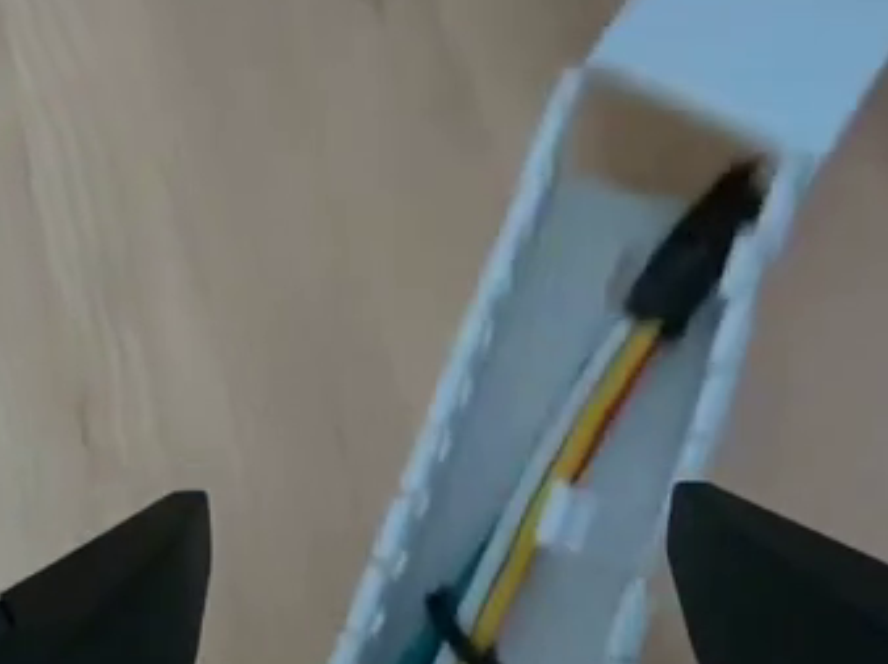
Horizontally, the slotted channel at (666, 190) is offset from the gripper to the right.
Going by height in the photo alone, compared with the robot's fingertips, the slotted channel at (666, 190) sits higher.
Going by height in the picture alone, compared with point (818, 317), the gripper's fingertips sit lower.
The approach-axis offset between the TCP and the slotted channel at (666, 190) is 11.7cm.
